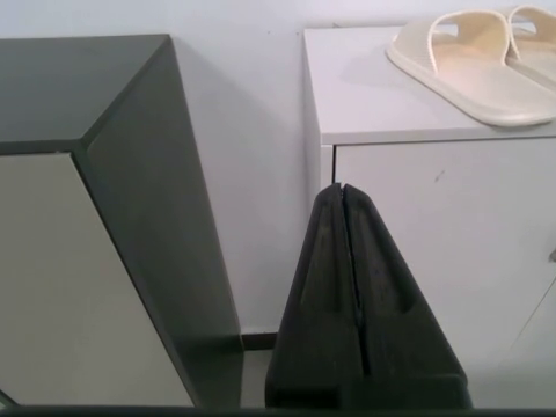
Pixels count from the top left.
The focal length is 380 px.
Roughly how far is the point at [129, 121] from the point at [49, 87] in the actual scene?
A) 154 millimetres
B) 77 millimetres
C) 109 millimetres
B)

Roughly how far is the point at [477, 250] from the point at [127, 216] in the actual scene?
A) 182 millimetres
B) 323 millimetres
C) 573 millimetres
B)

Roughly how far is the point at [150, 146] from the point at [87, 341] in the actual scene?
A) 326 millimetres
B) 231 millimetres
B)

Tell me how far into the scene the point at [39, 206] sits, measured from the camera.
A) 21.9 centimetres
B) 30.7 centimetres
B)

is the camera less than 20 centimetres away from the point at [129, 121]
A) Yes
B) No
B)

